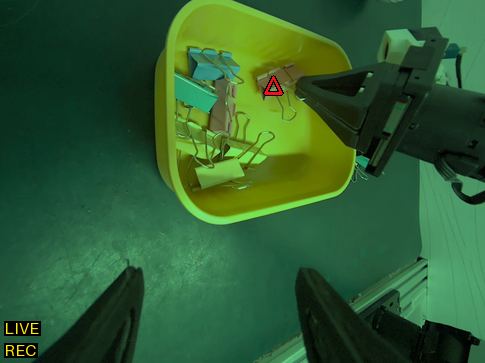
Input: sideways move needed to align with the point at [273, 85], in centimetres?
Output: The off-center distance of the point at [273, 85] from the gripper centerline is 6.0cm to the right.
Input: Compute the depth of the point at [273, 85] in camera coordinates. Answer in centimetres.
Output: The point at [273, 85] sits 26.0cm from the camera.
